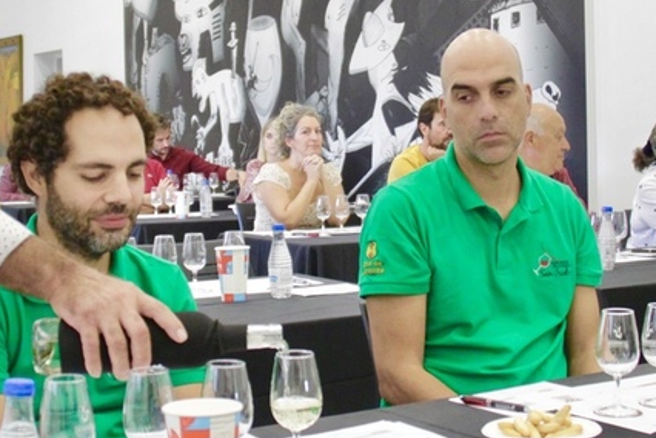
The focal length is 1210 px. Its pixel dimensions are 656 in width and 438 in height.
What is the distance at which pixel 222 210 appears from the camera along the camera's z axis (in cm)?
790

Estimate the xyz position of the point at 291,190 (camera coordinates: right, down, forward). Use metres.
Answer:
(-0.18, -0.14, 6.01)

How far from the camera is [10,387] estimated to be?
1.20 m

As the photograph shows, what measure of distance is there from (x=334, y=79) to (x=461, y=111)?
557 cm

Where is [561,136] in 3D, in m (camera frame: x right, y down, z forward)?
(0.95, -0.34, 5.00)

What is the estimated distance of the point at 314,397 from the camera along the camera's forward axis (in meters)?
1.55

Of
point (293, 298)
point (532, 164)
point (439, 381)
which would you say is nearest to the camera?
point (439, 381)

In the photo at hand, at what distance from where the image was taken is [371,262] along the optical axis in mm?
2371

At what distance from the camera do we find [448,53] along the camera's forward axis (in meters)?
2.53

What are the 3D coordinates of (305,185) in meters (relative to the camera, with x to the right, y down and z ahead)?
(-0.11, -0.16, 5.92)

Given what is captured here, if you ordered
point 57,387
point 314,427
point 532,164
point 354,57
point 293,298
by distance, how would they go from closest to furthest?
1. point 57,387
2. point 314,427
3. point 293,298
4. point 532,164
5. point 354,57

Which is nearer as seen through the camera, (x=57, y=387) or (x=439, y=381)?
(x=57, y=387)

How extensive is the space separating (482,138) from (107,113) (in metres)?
0.80

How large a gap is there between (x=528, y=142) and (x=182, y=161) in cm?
423

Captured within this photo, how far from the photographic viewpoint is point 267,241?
542 cm

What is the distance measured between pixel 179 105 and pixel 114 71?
1.39 meters

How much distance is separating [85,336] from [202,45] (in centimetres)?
818

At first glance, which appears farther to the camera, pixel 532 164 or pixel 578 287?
pixel 532 164

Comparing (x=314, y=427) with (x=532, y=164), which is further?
(x=532, y=164)

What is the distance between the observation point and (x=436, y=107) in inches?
222

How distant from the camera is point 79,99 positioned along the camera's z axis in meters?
1.99

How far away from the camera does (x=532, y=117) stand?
15.8 feet

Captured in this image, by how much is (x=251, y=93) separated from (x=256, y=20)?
0.54 metres
